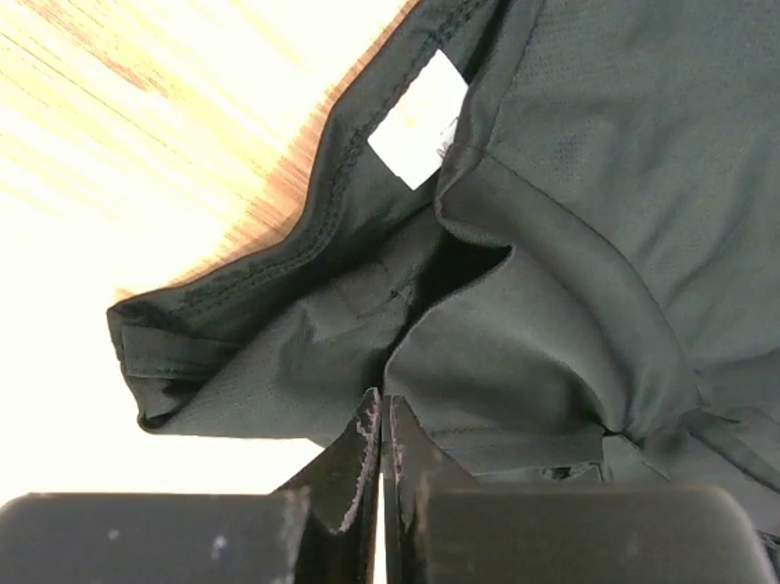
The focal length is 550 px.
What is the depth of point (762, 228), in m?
0.20
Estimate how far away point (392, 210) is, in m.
0.17
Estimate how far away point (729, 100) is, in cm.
17.1
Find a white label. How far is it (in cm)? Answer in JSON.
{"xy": [412, 139], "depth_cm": 15.4}
